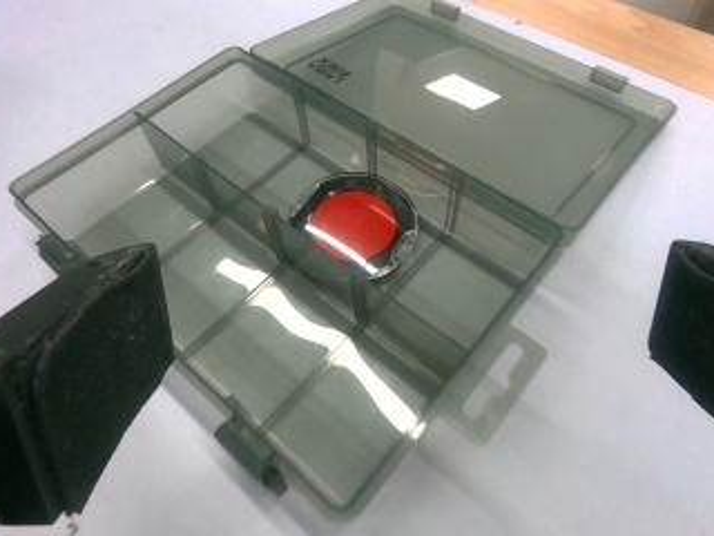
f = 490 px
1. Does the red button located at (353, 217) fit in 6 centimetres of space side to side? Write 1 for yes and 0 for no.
1
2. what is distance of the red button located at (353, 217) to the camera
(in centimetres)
approx. 23.3 centimetres
